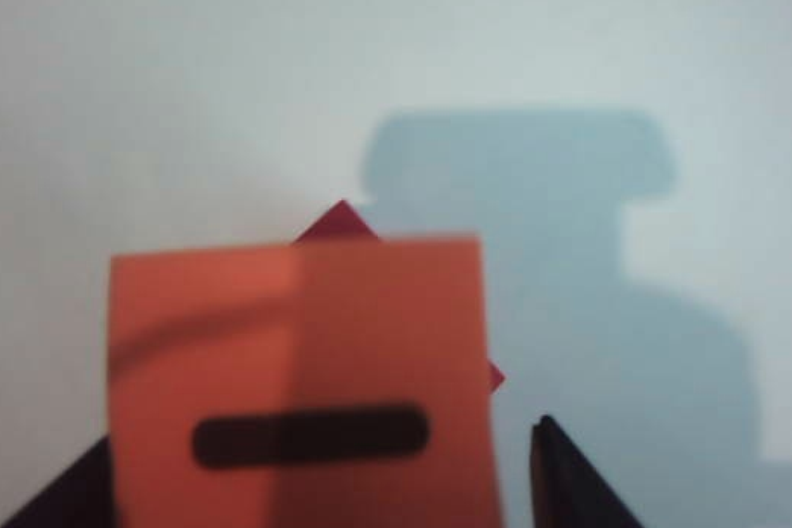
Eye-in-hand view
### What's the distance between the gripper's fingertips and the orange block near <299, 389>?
0.013m

